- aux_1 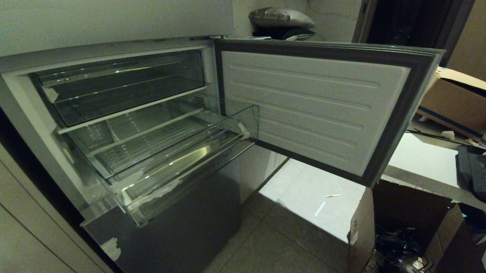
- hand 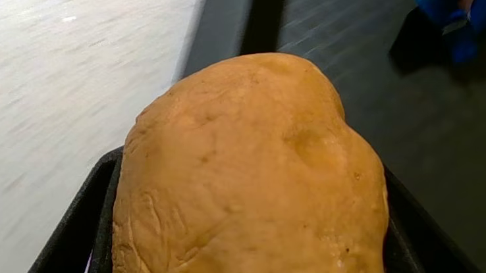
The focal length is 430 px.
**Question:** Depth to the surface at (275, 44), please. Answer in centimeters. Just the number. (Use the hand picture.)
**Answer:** 23

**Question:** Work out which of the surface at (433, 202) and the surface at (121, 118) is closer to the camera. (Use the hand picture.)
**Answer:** surface at (433, 202)

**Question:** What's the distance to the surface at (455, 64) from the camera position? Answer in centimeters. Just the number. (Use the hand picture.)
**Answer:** 21

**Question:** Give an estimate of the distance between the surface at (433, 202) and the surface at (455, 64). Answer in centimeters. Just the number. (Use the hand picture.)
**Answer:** 7

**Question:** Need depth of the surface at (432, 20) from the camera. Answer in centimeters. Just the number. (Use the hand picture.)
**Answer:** 21

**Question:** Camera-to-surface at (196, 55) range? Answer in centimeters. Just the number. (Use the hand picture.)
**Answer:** 20

